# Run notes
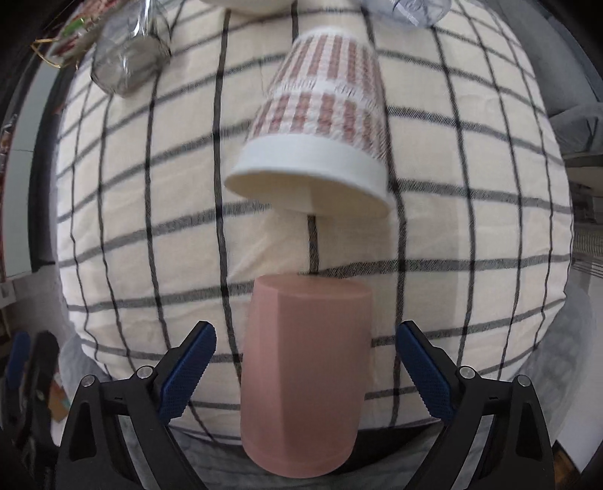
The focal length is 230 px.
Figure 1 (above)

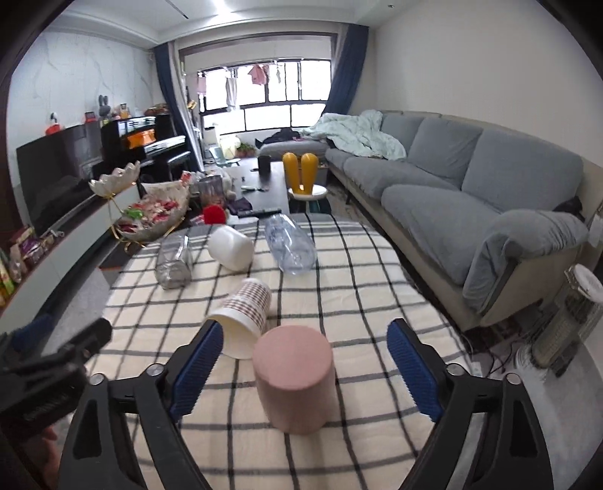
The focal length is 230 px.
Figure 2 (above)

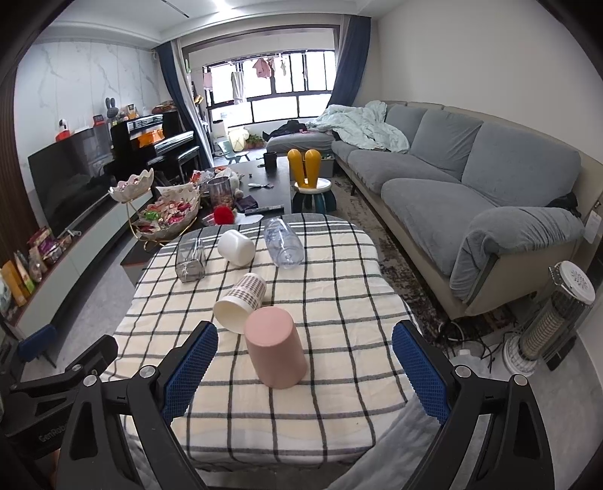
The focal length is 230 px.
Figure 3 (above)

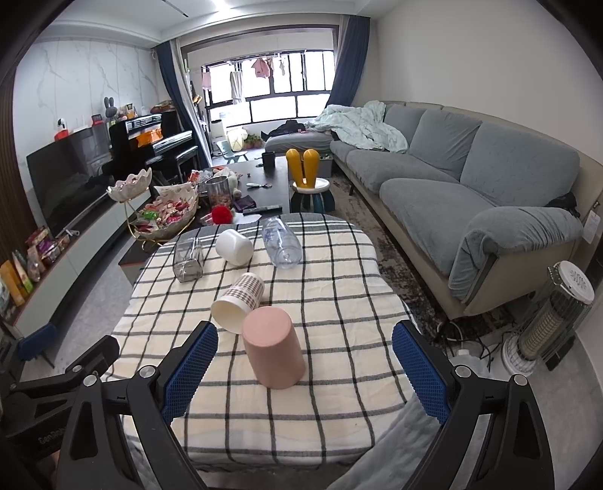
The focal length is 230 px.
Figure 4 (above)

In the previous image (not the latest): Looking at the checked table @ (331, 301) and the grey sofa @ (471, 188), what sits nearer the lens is the checked table.
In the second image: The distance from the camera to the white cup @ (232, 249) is 0.378 m.
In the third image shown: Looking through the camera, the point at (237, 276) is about 0.482 m away.
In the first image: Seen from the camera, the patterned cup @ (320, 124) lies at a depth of 0.067 m.
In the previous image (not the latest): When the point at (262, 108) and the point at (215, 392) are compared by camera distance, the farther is the point at (262, 108).
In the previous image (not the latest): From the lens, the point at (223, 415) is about 0.253 m away.
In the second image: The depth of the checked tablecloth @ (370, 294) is 0.353 m.
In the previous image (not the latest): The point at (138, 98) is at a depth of 1.917 m.
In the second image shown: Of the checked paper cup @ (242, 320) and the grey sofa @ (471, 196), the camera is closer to the checked paper cup.
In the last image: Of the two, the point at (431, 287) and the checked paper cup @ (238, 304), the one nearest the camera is the checked paper cup @ (238, 304).
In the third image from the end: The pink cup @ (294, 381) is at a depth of 0.138 m.
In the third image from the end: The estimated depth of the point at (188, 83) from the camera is 2.886 m.
